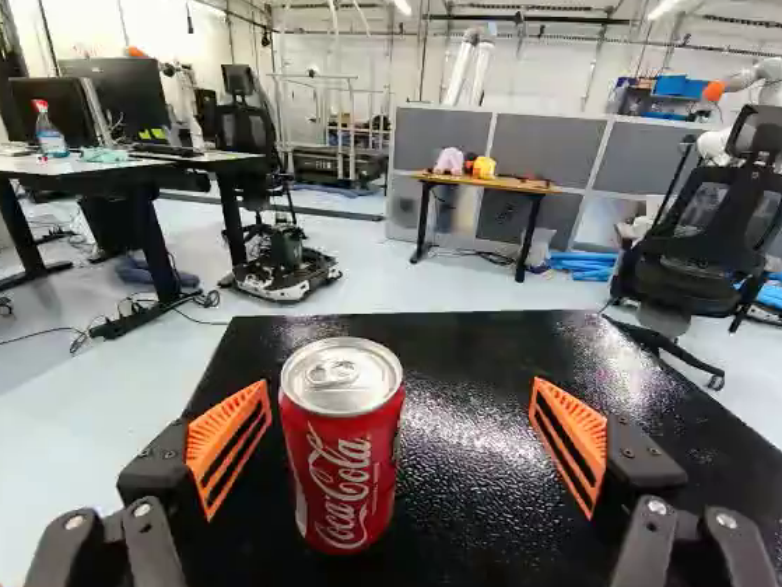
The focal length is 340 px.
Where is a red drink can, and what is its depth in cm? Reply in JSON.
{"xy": [343, 449], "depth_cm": 14.7}
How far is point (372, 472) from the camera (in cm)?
16.1
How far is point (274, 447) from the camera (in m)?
0.24
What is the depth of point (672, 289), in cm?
151.3
